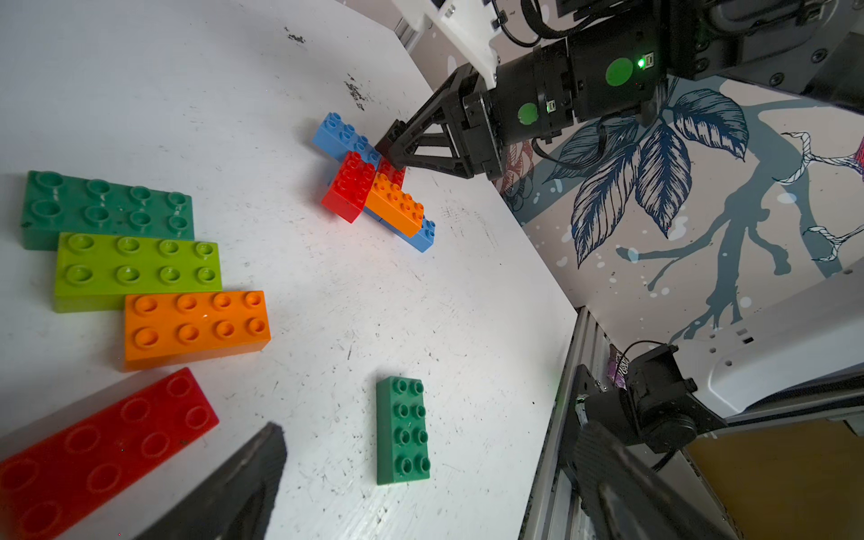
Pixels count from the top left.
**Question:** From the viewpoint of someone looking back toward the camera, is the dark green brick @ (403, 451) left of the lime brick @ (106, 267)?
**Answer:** yes

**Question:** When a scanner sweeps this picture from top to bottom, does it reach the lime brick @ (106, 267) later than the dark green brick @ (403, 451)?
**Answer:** no

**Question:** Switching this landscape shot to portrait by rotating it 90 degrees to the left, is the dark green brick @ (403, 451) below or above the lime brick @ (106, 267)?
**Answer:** above

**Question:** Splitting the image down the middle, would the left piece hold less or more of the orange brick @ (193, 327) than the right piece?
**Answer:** more

